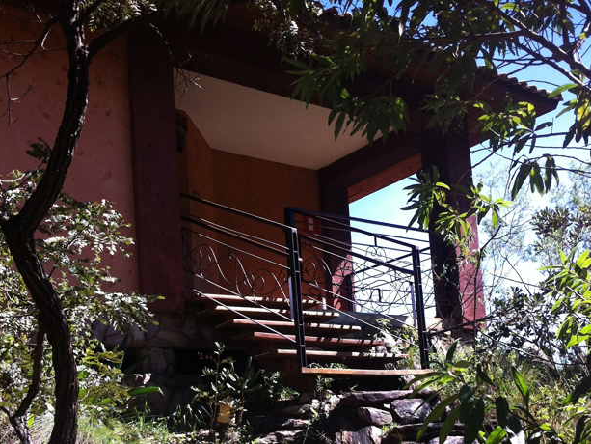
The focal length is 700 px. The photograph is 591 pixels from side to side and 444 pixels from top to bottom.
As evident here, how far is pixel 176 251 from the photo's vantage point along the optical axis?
5758mm

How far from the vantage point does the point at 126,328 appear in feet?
17.2

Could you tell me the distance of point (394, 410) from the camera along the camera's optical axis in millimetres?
4957

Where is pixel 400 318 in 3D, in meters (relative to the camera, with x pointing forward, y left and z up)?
(6.85, -1.04, -0.95)

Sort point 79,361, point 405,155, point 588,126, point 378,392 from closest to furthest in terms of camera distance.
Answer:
point 588,126 < point 79,361 < point 378,392 < point 405,155

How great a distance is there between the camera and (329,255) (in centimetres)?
923

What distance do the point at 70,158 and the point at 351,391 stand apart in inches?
131

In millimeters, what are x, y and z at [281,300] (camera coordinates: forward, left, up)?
(6176, 128, -697)

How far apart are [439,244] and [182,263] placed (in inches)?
128

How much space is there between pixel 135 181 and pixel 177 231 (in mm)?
536

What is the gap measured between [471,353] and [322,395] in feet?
5.20

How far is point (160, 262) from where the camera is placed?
562 cm

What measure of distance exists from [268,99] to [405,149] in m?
1.90

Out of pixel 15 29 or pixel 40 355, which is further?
pixel 15 29

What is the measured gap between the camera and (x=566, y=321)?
120 inches

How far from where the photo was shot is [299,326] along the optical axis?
515 cm

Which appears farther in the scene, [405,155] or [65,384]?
[405,155]

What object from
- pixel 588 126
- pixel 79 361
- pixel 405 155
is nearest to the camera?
pixel 588 126

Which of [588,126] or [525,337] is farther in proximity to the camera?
[525,337]

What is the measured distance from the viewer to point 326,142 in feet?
30.0

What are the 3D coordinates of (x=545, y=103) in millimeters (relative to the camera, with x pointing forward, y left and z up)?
(7982, -2865, 1355)

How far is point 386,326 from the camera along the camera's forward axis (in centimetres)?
627

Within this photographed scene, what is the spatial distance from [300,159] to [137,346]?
16.0ft
